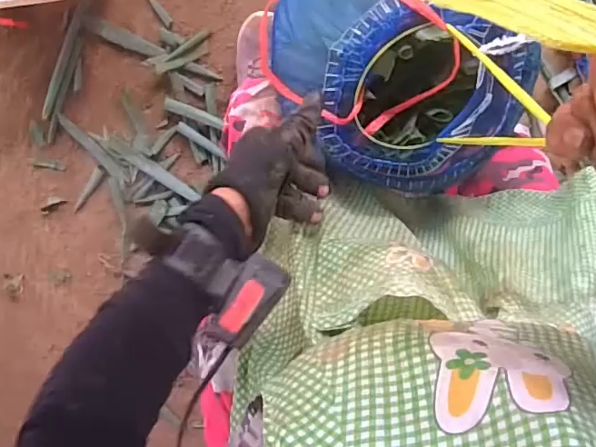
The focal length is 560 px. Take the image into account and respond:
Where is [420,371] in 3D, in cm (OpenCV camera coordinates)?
(5.6, 7.2, 25.7)

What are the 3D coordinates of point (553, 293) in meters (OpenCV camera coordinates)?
(0.232, 0.072, 0.479)

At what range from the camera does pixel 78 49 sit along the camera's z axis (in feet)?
3.807

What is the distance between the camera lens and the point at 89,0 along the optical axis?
1.109m

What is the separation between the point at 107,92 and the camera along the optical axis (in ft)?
4.032

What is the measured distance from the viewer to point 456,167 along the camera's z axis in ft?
1.831

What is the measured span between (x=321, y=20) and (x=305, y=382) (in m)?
0.353

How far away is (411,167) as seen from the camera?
541 millimetres

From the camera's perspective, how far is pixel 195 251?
38.3cm

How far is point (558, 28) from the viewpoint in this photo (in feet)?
0.519

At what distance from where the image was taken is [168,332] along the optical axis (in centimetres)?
36.7

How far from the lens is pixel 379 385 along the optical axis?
261 mm

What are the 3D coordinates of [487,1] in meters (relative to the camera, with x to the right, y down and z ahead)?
(0.065, -0.077, 0.176)
